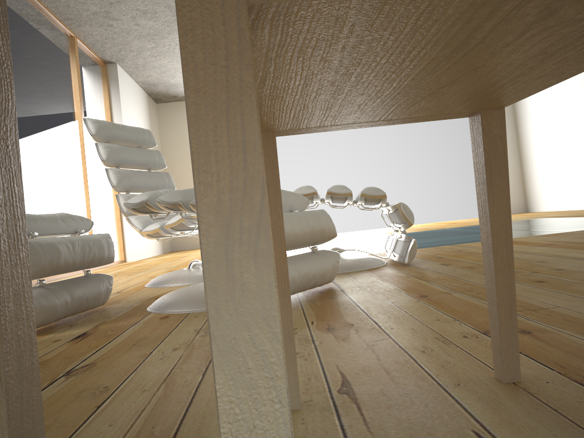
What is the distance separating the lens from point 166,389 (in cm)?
87

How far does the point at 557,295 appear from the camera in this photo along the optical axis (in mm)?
1309

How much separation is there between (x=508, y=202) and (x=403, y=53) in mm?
388

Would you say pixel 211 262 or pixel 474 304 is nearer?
pixel 211 262

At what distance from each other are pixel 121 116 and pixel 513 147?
20.5 ft

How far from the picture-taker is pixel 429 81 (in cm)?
51

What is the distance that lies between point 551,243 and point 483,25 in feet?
8.74

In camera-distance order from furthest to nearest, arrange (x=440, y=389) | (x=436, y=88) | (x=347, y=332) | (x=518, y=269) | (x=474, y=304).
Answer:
(x=518, y=269) > (x=474, y=304) > (x=347, y=332) > (x=440, y=389) > (x=436, y=88)

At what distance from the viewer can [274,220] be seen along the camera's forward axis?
27.2 inches

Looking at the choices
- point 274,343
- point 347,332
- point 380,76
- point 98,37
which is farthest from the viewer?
point 98,37

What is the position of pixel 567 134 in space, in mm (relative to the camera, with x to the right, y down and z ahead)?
(3875, -979, 7119)

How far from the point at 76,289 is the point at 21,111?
108 inches

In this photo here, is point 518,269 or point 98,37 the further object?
point 98,37

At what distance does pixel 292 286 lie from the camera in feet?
5.46

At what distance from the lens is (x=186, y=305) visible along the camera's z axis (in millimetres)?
1716

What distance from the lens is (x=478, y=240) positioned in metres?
3.43

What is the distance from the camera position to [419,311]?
1.30m

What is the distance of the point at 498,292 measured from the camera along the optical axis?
715 millimetres

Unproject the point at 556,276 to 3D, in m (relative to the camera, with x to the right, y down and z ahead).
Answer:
(0.84, 0.23, 1.60)

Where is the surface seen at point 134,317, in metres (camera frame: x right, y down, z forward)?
(-0.53, 0.38, 1.71)

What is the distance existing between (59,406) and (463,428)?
646 mm

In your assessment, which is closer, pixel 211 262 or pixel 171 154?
pixel 211 262

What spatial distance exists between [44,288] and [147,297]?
636mm
